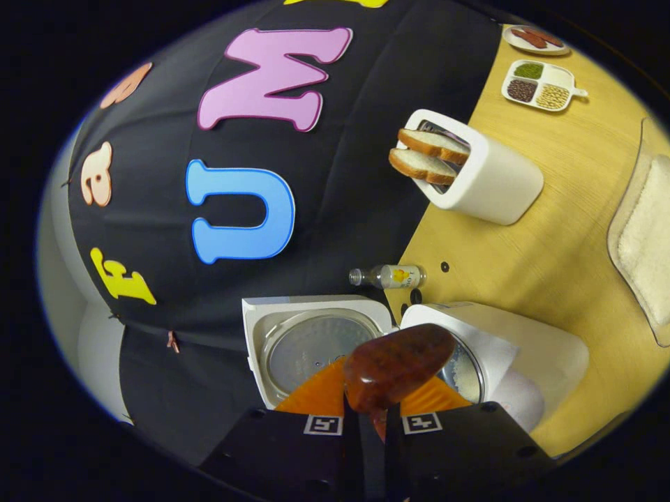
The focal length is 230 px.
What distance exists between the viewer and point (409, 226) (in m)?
0.603

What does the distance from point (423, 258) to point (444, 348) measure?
19.36 inches

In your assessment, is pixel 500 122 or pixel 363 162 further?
pixel 363 162

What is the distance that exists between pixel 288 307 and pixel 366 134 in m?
0.430

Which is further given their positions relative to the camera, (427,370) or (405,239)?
(405,239)

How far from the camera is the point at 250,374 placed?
812mm

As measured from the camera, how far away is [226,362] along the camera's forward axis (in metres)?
0.762

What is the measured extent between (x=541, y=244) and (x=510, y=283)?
0.094 meters

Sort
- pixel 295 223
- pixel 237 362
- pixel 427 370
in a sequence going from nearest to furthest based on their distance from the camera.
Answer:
1. pixel 427 370
2. pixel 295 223
3. pixel 237 362

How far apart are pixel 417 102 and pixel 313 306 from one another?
531 mm

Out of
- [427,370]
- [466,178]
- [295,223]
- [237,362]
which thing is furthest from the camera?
[237,362]

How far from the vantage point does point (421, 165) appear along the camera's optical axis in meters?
0.254

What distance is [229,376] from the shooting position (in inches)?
31.24

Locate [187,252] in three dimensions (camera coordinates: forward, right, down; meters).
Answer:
(0.556, -0.442, 0.002)

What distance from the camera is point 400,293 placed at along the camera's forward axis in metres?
0.651

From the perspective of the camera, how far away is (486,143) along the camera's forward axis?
17.2 cm

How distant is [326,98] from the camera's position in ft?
1.238

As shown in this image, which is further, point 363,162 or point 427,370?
point 363,162

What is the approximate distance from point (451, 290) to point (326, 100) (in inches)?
21.69

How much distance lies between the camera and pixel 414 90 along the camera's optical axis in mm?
362

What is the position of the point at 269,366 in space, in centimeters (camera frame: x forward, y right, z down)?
(28.2, -10.4, 19.1)

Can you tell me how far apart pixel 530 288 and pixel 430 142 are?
283 millimetres

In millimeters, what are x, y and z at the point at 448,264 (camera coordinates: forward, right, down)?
(447, 249, 34)
